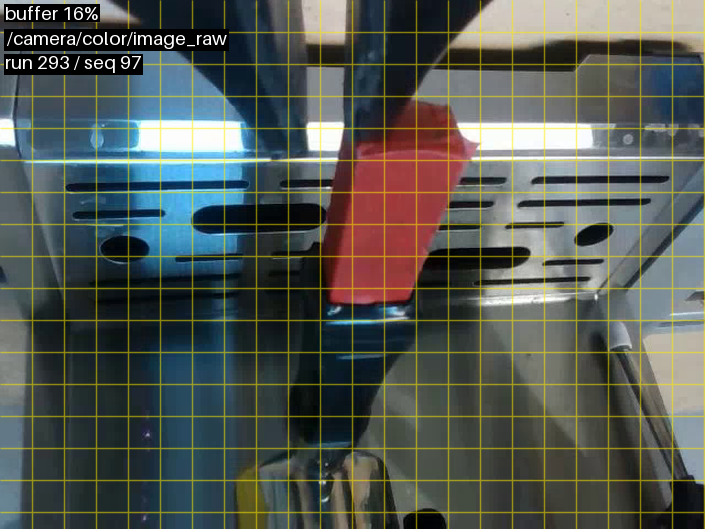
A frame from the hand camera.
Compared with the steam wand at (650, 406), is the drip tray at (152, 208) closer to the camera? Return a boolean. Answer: true
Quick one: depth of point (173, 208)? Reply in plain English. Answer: About 27.0 cm.
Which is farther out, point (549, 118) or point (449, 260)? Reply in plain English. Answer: Point (449, 260).
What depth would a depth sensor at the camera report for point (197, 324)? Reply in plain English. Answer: Estimated at 33.8 cm.
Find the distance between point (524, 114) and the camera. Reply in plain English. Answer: Roughly 27.1 cm from the viewpoint.
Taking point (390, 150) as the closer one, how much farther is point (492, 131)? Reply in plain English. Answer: 14.7 cm farther.
